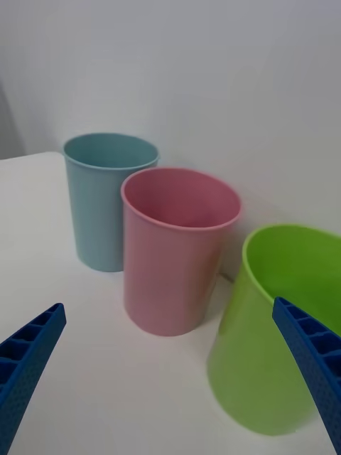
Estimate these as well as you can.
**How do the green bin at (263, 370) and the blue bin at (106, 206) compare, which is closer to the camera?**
green bin

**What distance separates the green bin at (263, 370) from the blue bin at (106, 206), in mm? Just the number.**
320

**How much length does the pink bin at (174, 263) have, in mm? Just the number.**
267

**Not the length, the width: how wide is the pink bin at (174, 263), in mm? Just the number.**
141

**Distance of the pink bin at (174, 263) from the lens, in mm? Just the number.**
349

